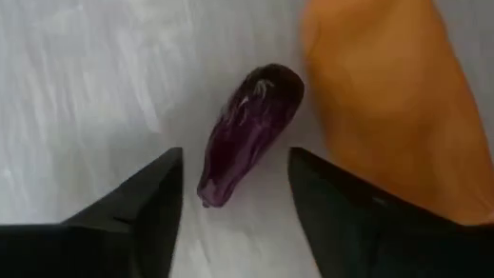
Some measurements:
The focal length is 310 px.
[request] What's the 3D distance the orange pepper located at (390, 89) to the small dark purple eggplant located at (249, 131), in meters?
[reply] About 0.041 meters.
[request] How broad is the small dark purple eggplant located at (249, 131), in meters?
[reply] 0.019 meters
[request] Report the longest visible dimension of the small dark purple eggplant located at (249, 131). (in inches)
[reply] It comes to about 2.0 inches.
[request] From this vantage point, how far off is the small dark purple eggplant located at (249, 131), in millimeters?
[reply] The small dark purple eggplant located at (249, 131) sits about 96 millimeters away.
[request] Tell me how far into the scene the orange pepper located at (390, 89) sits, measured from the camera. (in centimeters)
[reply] Roughly 8.4 centimeters.
